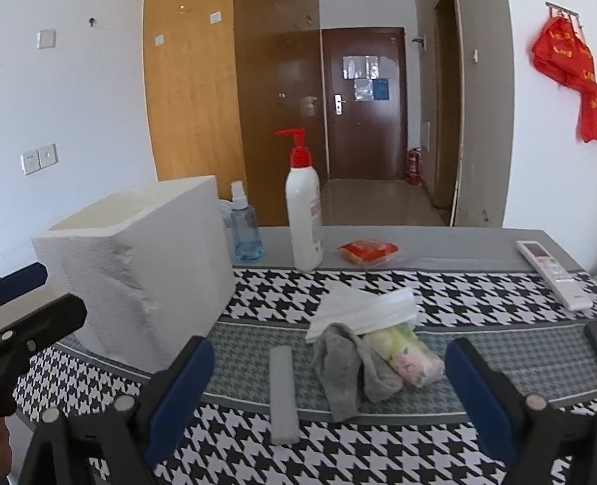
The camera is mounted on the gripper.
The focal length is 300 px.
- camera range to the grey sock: 8.8in
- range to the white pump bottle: 15.9in
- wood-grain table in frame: no
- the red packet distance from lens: 16.8in
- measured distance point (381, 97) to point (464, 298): 142.2in
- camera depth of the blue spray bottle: 18.4in
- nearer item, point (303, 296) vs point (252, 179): point (303, 296)
